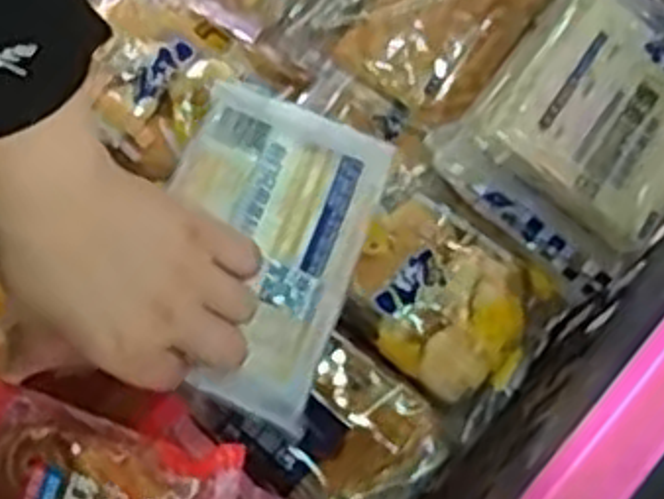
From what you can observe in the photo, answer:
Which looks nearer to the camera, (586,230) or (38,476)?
(38,476)

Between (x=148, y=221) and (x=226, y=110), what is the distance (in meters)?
0.120

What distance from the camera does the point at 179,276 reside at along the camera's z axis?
0.468m

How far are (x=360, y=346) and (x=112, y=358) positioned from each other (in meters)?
0.145

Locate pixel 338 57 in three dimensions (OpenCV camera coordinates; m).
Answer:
(0.004, -0.101, 0.605)

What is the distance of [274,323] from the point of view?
1.738 feet

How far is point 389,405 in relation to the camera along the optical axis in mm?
546

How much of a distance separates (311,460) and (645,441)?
191 mm

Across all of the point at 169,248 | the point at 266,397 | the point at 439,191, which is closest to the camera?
the point at 169,248

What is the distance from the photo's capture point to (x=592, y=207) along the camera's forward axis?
21.60 inches

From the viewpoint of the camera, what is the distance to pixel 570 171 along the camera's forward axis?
545 mm

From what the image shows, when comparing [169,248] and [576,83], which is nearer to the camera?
[169,248]

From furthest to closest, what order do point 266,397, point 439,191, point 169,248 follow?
point 439,191, point 266,397, point 169,248

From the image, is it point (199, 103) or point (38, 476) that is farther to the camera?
point (199, 103)

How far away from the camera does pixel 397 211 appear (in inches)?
22.51

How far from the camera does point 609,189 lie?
1.807 ft

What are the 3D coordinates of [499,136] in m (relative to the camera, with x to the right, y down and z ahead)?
(0.078, -0.053, 0.542)

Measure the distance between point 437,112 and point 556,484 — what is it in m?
0.257

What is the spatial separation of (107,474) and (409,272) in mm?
180

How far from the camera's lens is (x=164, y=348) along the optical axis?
0.473 metres

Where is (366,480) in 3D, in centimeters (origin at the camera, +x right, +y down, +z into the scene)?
(1.6, 10.8, 54.6)

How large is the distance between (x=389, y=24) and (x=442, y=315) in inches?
6.05

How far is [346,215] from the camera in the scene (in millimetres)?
553
